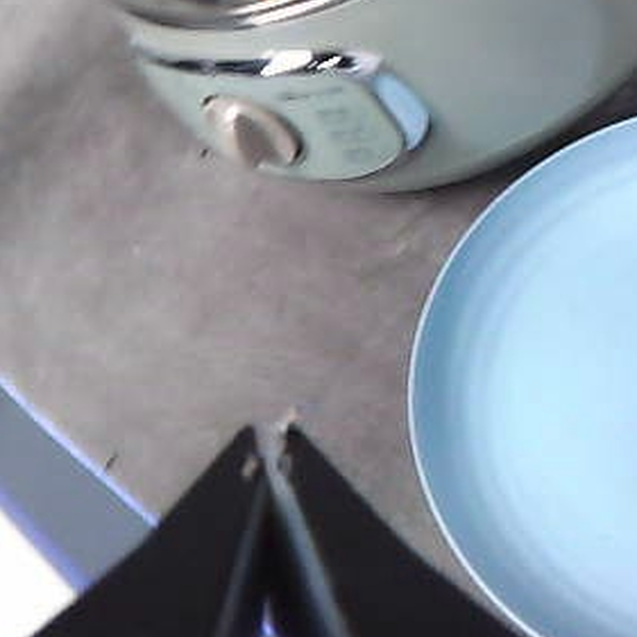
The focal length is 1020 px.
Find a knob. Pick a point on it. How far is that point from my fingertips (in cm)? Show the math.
Where the fingertips would meet: at (268, 452), depth ≈ 13.4 cm
Knob: at (255, 134), depth ≈ 37.8 cm
Ahead = object depth − fingertip depth = 37.8 − 13.4 = 24.4 cm
Right of the fingertips ≈ -0.5 cm
Down from the fingertips ≈ -7.1 cm
Distance = √(ahead² + right² + down²) = √(24.4² + (-0.5)² + (-7.1)²) = 25.4 cm
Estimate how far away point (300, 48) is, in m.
0.343
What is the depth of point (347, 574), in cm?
9.2
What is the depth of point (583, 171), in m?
0.384
